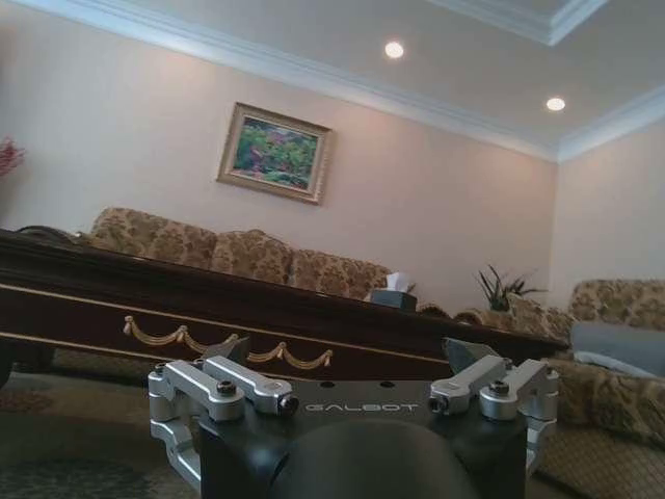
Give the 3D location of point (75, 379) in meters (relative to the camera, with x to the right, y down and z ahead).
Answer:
(-1.148, 0.579, 1.833)

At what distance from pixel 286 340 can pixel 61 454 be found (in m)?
0.69

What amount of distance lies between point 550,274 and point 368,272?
6.036 ft

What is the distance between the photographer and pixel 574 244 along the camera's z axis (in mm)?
3425

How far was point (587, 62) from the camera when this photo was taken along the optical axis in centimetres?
281.2

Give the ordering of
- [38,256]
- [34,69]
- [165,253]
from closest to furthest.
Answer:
[38,256]
[165,253]
[34,69]

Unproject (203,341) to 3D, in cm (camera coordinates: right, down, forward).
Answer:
(-26.7, 19.0, 87.0)

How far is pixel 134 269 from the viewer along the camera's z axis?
2.738 ft

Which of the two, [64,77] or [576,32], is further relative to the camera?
[64,77]

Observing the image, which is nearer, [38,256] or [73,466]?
[38,256]

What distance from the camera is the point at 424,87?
3385 millimetres

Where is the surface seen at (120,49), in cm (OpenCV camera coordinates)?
(-155.2, -152.0, 300.8)

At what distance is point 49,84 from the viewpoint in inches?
112.39

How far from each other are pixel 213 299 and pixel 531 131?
3.76m

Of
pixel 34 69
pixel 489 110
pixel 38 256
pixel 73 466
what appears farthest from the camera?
pixel 489 110

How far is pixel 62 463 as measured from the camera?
3.261ft

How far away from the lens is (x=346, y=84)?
3388 mm

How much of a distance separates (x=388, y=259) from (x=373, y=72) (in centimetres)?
153.0

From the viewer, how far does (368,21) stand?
2.79 metres

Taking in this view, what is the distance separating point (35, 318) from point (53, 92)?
2.78 m

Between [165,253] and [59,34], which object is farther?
[59,34]

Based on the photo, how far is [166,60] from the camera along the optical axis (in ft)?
10.10

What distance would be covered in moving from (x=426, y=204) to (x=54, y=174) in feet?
9.16
